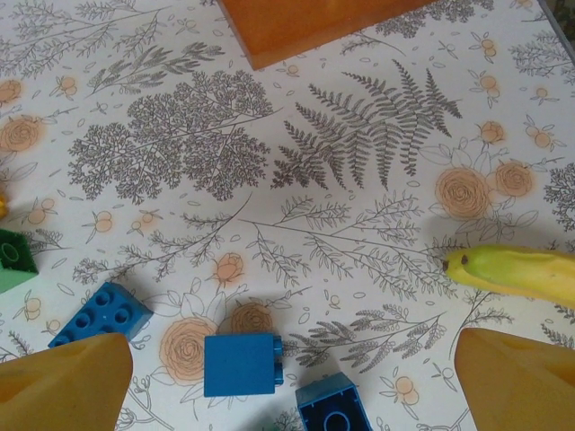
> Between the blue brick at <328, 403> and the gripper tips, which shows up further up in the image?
the gripper tips
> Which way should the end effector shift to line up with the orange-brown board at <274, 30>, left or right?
left
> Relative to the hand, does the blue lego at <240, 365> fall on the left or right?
left
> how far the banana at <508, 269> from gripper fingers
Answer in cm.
about 15.0 centimeters
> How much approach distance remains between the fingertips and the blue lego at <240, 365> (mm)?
about 69 millimeters
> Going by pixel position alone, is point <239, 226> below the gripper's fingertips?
no
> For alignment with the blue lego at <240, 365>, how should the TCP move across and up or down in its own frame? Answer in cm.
2.8 centimeters left and 8.4 centimeters down
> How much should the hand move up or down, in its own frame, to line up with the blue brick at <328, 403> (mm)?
99 millimeters down
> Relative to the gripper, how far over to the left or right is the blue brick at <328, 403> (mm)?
20 millimeters right
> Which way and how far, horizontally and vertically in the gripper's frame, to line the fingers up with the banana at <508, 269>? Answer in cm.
11.7 centimeters right and 3.5 centimeters down
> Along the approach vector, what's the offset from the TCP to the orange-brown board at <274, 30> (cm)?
about 23.3 centimeters
